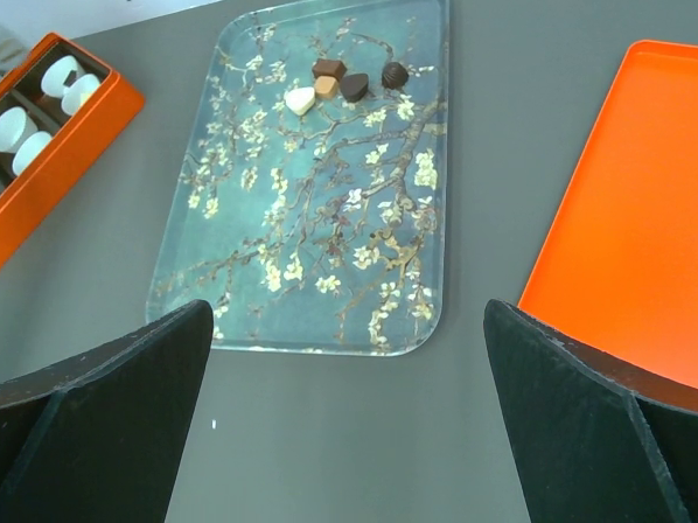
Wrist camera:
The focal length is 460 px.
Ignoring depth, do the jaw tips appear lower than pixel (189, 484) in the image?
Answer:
No.
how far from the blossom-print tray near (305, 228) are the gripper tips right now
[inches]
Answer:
From the fingertips, the distance to the blossom-print tray comes to 12.8 inches.
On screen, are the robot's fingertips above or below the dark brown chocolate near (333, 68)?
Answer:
In the image, the robot's fingertips are below the dark brown chocolate near (333, 68).
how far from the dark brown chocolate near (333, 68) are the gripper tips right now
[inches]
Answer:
From the fingertips, the distance to the dark brown chocolate near (333, 68) comes to 17.1 inches.
